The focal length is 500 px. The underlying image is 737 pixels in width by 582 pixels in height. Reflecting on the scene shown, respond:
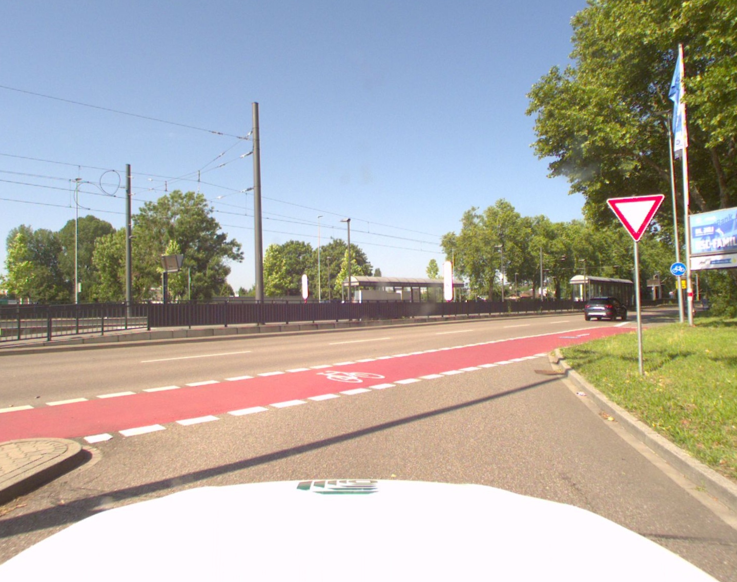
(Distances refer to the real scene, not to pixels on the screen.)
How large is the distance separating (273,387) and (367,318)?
15011 millimetres

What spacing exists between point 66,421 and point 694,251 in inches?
851

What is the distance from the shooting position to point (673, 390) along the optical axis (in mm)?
7334

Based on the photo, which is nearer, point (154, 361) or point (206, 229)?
point (154, 361)

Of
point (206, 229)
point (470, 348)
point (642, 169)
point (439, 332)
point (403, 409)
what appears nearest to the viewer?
point (403, 409)

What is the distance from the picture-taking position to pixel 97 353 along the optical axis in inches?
511

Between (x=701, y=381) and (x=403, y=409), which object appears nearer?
(x=403, y=409)

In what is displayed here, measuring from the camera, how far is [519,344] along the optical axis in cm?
1715

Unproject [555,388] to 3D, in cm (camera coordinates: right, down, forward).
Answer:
(308, 160, 855)

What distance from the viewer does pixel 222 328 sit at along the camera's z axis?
703 inches

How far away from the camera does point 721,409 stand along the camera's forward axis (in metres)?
5.98

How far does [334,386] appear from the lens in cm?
847

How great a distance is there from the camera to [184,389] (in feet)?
25.9

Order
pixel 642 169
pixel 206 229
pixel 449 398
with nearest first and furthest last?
pixel 449 398
pixel 642 169
pixel 206 229

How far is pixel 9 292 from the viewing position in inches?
1476

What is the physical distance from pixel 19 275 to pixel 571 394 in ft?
143

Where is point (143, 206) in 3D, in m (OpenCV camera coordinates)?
(-28.27, -10.36, 59.91)

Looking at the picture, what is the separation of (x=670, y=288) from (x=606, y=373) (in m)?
35.2

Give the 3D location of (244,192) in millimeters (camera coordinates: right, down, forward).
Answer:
(-5061, -3891, 19624)

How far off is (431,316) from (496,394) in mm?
19377

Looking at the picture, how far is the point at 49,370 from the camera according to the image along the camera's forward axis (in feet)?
32.2

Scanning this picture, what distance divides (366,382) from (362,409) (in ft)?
7.07
